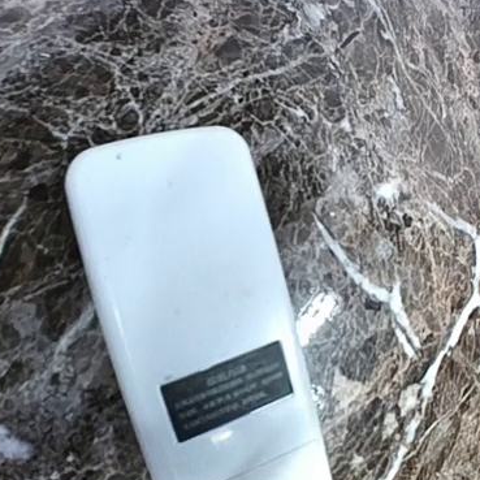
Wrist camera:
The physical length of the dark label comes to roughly 4 cm.
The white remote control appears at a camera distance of 12 cm.
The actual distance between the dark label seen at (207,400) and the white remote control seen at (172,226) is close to 5 cm.
